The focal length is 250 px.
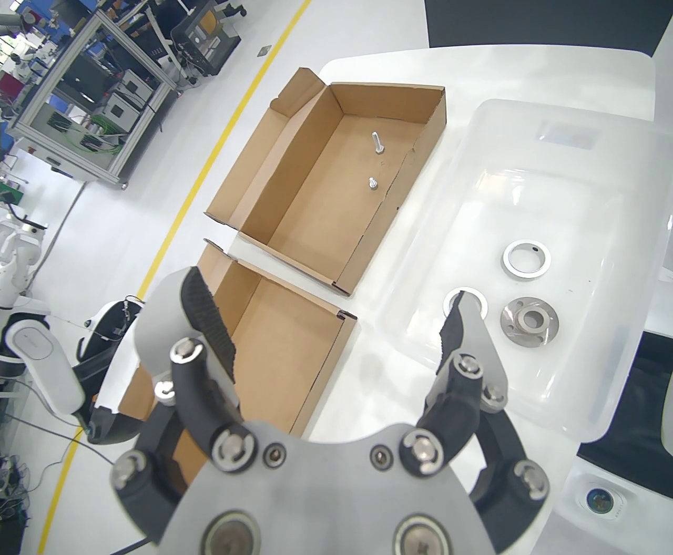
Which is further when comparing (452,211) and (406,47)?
(406,47)

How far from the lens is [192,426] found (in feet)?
0.217

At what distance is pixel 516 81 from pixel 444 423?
1.738ft

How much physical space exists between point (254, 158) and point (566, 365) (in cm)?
68.5

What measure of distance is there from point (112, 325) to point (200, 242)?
71.9cm

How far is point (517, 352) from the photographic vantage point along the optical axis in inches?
10.89

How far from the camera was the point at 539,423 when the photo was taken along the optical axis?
0.816ft

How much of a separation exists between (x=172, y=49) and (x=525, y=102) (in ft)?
11.262

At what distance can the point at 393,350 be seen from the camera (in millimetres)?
334

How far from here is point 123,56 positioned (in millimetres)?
2266

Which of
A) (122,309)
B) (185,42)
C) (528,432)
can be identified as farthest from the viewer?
(185,42)

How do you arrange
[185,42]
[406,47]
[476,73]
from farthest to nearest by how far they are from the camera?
[185,42] → [406,47] → [476,73]

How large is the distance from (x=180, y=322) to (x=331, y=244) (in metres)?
0.348

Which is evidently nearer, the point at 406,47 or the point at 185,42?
the point at 406,47

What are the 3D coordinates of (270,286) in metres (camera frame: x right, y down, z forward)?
(-0.102, 0.010, 0.445)

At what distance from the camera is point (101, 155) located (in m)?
2.273

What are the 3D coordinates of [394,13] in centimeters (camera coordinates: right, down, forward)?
(47.8, -192.9, 166.8)

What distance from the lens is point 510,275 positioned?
0.986ft

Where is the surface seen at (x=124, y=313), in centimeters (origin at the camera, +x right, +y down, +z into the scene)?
(-115.2, 18.4, 137.3)

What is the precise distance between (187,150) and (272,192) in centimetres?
227.7

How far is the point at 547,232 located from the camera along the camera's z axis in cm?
29.6

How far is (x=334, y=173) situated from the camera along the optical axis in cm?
46.1

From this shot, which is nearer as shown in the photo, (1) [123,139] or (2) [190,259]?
(2) [190,259]
